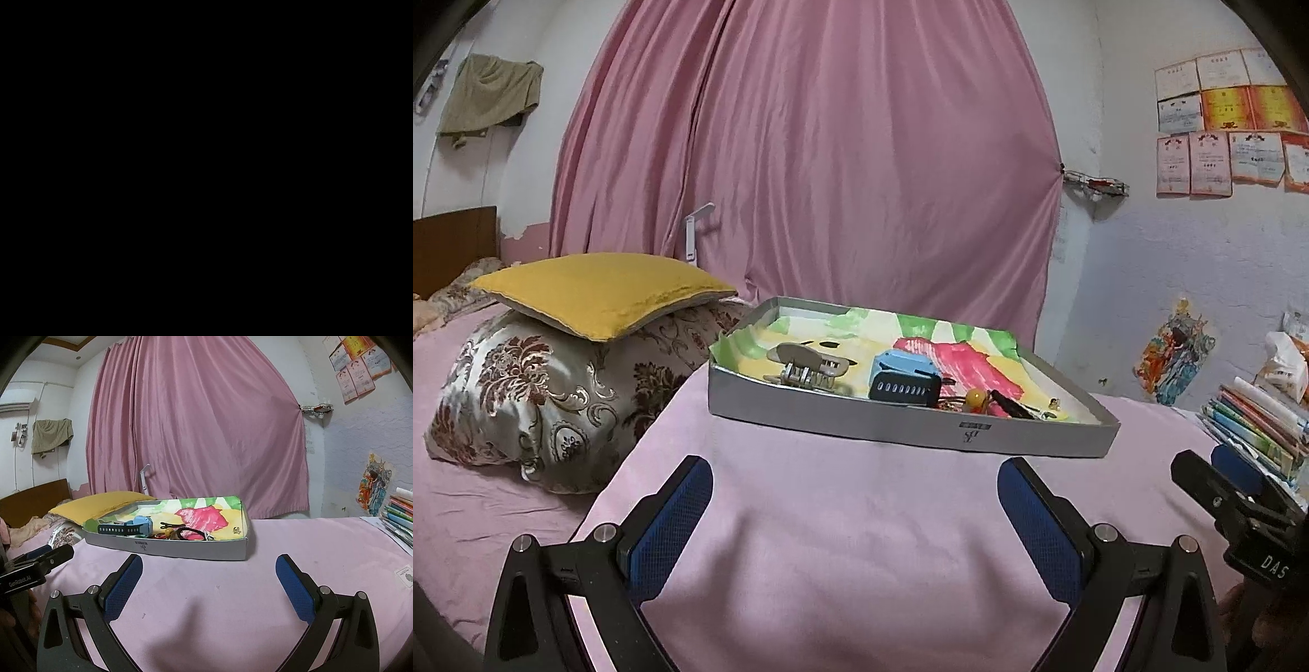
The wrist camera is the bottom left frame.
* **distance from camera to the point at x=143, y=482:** 1464 millimeters
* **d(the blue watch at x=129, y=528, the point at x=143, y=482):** 1347 millimeters
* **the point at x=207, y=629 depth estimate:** 118 millimeters
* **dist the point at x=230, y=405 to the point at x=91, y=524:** 1335 millimeters
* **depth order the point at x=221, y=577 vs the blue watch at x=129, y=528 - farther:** The blue watch at x=129, y=528
